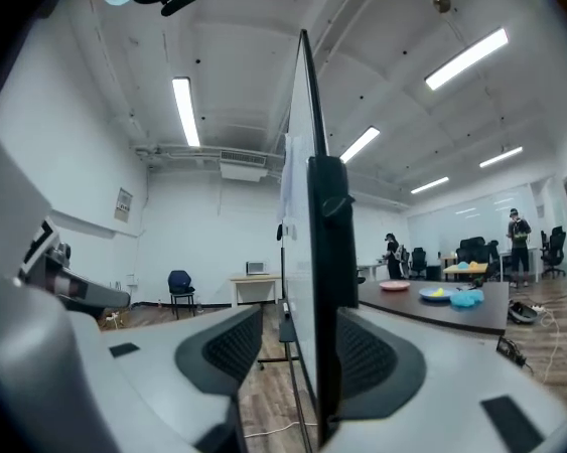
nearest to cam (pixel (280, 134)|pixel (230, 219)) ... pixel (280, 134)
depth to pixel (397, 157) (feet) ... 10.9
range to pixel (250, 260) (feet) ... 10.6
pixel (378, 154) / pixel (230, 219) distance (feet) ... 13.3
